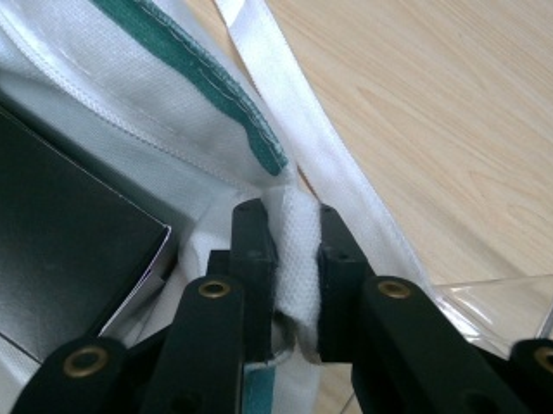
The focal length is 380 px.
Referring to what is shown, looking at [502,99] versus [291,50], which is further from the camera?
[502,99]

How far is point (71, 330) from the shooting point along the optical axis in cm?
9.7

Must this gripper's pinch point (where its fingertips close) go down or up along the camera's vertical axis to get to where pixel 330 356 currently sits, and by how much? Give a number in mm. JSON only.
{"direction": "down", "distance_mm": 26}

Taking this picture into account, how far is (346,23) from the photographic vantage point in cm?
21.7

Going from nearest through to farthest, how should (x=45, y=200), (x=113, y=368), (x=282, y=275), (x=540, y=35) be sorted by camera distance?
(x=113, y=368) < (x=282, y=275) < (x=45, y=200) < (x=540, y=35)

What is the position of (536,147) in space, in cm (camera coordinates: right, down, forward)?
(14.5, -3.3, 22.0)

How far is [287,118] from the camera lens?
19.5cm

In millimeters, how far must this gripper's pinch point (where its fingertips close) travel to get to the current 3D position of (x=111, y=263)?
49

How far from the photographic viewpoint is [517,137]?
8.64 inches

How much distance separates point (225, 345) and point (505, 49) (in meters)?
0.26

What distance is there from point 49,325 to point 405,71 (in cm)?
20.9

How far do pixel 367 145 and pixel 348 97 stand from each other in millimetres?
29

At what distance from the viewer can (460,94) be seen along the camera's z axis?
0.721 ft

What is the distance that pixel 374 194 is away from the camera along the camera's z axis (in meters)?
0.19

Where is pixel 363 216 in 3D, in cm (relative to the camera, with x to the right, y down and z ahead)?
(4.1, 0.5, 18.4)

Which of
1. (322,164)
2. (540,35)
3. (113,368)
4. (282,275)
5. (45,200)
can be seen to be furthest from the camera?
(540,35)

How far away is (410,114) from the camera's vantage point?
0.21 m

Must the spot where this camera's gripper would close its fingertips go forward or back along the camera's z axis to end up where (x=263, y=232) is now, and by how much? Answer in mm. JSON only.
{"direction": "back", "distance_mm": 22}

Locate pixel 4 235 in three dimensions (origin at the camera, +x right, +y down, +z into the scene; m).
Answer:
(-0.077, 0.008, 0.100)

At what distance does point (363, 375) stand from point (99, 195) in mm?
85

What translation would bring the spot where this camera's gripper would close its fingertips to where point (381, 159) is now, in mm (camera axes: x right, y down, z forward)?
(53, -31, 85)

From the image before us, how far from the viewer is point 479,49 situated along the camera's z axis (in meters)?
0.23

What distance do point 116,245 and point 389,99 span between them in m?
0.17

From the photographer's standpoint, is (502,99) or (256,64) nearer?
(256,64)

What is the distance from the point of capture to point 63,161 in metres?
0.11

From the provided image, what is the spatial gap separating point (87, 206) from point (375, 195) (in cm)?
13.2

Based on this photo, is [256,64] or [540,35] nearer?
[256,64]
